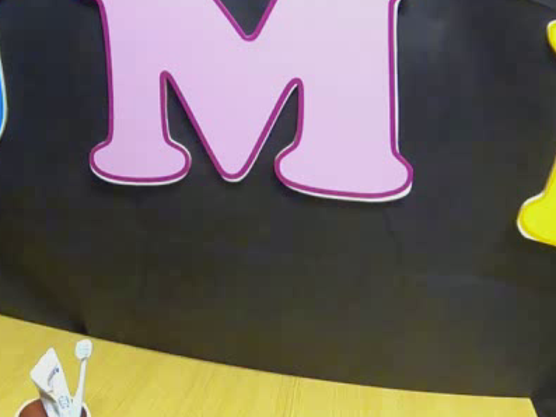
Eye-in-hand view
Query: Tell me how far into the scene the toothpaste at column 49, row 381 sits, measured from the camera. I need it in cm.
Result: 33.0 centimeters
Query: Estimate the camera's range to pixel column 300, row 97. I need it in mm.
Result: 462 millimeters
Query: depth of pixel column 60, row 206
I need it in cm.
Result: 52.5 centimeters
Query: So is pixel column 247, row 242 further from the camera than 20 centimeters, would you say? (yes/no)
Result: yes
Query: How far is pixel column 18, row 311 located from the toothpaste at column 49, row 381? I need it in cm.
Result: 39.6 centimeters
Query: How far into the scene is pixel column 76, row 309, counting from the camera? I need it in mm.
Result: 620 millimeters
